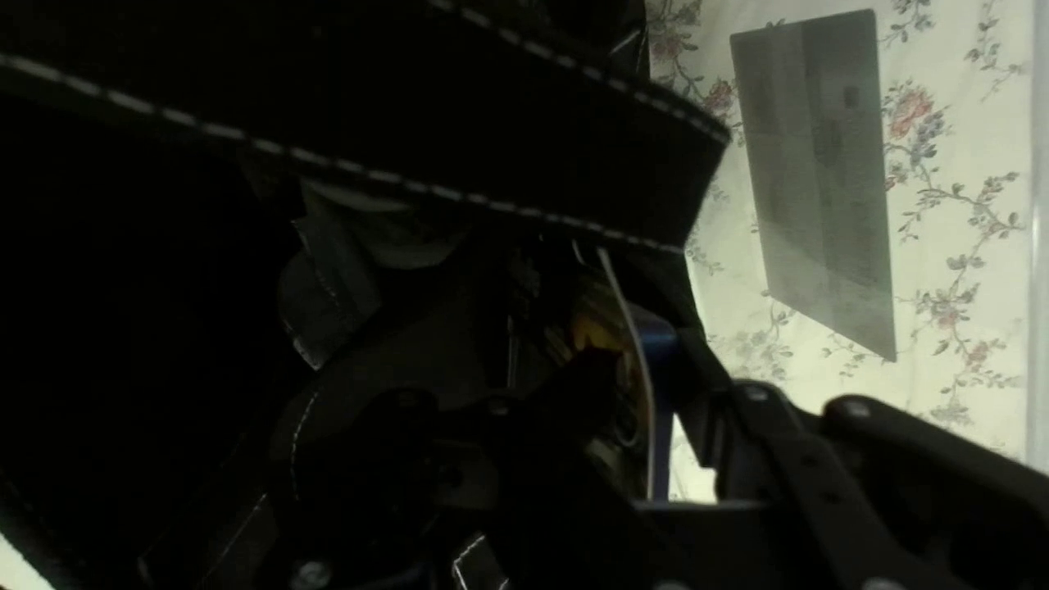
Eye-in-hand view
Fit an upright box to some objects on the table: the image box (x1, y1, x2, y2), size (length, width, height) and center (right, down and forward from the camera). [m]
gray rectangular sheet: [731, 11, 897, 361], [0.148, 0.019, 0.192], [0.131, -0.068, 0.335] m

